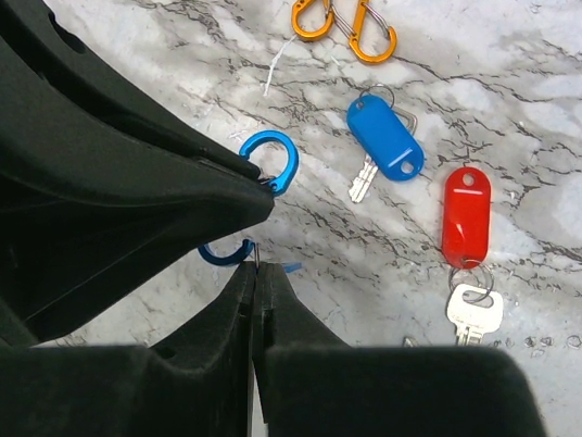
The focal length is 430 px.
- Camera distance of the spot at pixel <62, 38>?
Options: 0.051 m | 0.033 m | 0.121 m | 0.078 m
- 0.078 m
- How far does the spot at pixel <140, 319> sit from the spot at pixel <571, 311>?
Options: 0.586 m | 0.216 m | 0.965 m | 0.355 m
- 0.216 m
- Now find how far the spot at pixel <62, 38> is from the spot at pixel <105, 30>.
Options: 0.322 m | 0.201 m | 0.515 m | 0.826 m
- 0.201 m
